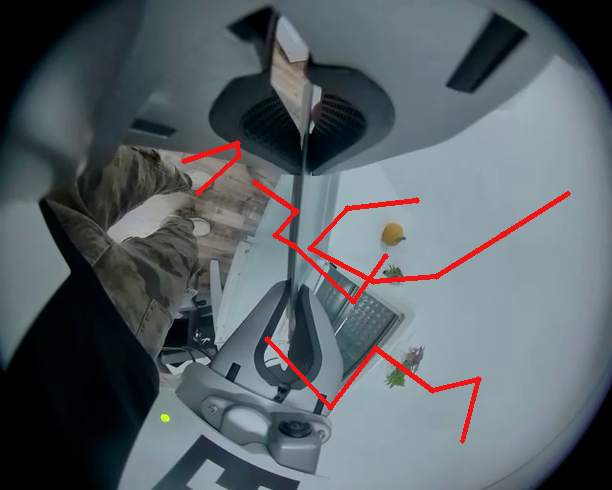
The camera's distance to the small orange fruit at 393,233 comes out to 54.0 cm.
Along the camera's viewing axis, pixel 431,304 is 45.1 cm out.
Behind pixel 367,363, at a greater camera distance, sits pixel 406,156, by 41.4 cm.
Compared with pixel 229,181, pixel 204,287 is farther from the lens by 13.1 cm.
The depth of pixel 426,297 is 47.2 cm.
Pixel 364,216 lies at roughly 44.7 cm from the camera.
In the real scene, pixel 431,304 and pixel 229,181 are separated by 126.2 cm, point to point.
